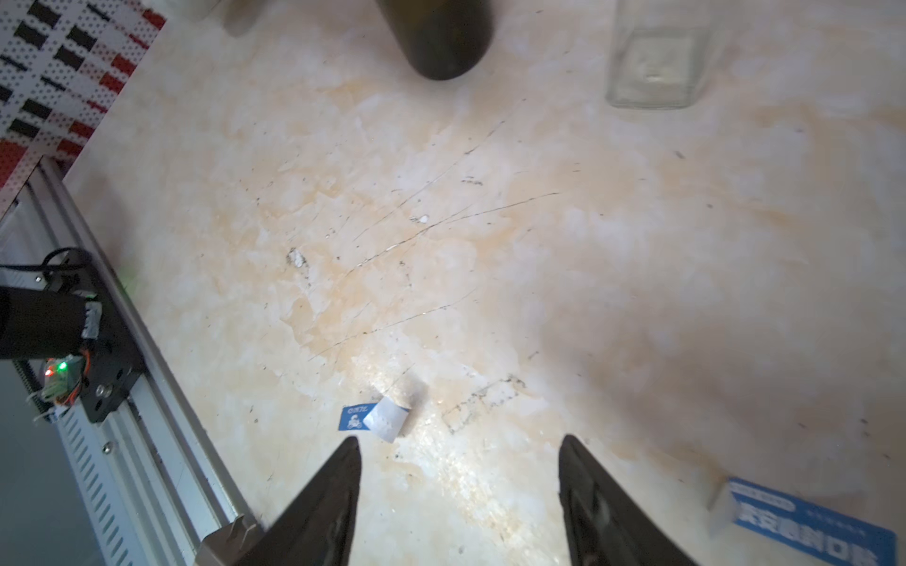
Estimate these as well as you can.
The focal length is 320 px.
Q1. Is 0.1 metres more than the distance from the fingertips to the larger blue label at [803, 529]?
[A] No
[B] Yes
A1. [A] No

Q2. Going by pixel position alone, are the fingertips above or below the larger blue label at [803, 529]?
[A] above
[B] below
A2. [A] above

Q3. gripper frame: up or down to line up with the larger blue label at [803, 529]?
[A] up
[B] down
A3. [B] down

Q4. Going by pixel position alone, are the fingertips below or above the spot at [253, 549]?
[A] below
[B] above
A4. [B] above

